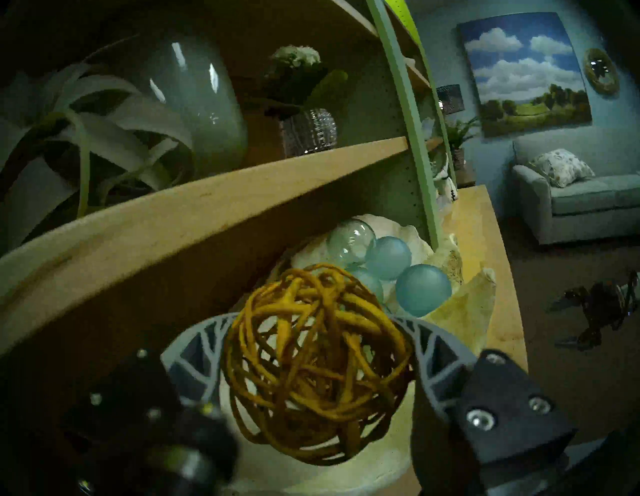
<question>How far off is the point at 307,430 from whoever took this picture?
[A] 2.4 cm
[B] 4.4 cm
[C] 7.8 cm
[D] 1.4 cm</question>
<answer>C</answer>
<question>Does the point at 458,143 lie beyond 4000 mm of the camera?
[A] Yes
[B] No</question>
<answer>B</answer>
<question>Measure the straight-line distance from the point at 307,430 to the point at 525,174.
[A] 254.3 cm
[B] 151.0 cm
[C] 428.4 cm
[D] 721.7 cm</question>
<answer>A</answer>
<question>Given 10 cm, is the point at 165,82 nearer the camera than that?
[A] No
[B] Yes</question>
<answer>A</answer>
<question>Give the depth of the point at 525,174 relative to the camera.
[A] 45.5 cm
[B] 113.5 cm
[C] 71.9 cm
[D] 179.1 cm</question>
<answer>D</answer>
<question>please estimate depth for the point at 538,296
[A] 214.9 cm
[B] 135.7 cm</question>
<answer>B</answer>
